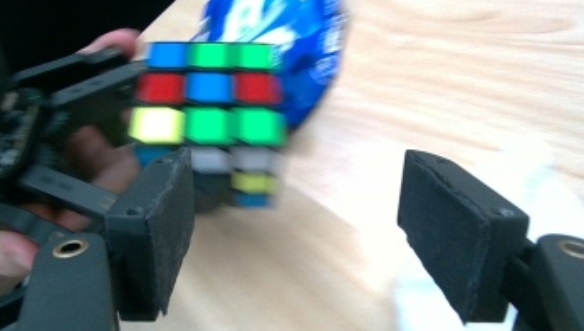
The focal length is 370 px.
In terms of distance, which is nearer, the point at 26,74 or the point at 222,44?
the point at 222,44

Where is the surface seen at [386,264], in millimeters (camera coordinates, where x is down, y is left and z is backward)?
(50, -48, -190)

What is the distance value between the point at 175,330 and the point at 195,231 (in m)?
0.063

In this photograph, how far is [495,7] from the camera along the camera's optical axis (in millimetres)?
254

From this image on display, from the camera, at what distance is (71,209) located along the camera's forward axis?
15.2cm

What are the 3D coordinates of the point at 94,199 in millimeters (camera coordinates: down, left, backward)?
(14, 81, -144)

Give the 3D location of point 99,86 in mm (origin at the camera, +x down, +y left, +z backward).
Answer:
(-40, 98, -177)

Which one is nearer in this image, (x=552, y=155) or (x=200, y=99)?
(x=200, y=99)

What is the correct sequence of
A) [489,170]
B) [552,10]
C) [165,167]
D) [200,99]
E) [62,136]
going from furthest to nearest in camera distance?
[552,10] → [489,170] → [62,136] → [200,99] → [165,167]

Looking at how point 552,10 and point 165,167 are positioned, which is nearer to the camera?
point 165,167

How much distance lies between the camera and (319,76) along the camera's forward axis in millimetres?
267

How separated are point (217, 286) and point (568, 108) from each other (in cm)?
21.6

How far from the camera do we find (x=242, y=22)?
0.301 meters

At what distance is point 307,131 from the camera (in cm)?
25.8

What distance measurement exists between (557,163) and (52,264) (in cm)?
21.3

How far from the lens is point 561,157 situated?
0.613 ft

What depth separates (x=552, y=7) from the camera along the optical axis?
23.6 centimetres

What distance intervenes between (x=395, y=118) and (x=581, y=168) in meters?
0.095

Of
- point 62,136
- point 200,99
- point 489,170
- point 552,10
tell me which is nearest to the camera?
point 200,99

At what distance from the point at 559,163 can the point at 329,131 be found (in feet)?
0.410

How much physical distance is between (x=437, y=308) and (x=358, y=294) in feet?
0.119

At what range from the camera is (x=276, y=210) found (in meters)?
0.233

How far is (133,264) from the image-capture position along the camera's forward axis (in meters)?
0.070
